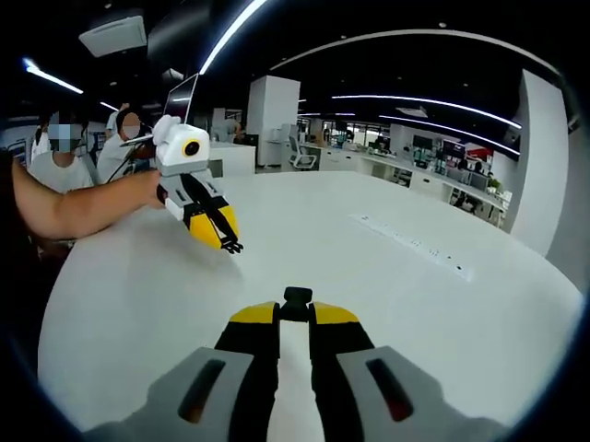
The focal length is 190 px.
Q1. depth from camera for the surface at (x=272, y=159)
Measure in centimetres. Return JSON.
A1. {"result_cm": 485.3}

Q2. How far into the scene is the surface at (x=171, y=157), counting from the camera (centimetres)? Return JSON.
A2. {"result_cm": 20.9}

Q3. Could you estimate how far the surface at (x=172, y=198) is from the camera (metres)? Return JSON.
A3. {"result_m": 0.212}

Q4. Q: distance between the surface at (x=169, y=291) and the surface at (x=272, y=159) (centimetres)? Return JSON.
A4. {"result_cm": 498.1}

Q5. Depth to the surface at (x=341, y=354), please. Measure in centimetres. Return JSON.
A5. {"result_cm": 6.0}

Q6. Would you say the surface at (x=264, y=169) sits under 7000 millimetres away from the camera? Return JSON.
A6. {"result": true}

